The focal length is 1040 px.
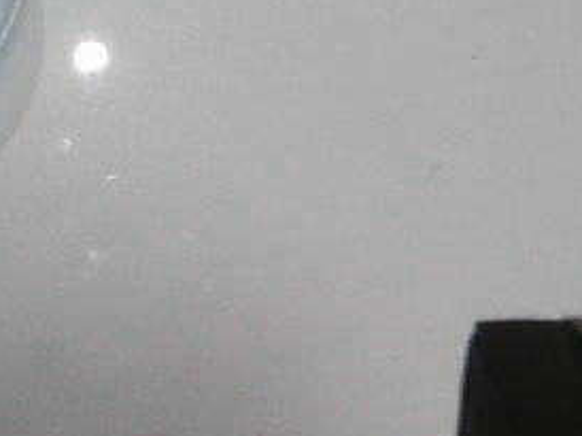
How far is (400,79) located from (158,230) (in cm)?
11.4

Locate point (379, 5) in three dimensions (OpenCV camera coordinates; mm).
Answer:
(36, -87, 430)

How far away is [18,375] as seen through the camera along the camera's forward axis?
35.7 centimetres

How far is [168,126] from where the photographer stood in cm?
40.0

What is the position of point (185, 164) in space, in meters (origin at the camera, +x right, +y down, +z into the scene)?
(-0.040, -0.020, 0.393)

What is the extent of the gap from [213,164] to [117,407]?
0.316ft

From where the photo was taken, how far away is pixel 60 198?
384 mm

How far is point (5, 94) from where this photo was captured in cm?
40.0

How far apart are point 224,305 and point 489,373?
26.9 centimetres

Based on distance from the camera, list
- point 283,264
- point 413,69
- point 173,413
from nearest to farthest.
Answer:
point 173,413 < point 283,264 < point 413,69

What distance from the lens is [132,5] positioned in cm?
42.2

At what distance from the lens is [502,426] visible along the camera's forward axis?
10.3 cm

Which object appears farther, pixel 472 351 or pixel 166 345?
pixel 166 345

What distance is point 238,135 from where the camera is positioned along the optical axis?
0.400m

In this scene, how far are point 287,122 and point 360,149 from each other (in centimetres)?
3.0

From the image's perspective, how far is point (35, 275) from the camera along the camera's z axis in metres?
0.371

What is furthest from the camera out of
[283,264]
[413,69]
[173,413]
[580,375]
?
[413,69]

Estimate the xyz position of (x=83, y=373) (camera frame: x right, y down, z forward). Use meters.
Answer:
(-0.071, 0.053, 0.359)

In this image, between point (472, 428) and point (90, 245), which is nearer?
point (472, 428)

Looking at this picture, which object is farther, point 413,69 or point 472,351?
point 413,69

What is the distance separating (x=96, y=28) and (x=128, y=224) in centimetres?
8.8

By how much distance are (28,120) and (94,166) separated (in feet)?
0.110

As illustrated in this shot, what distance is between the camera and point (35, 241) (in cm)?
37.7
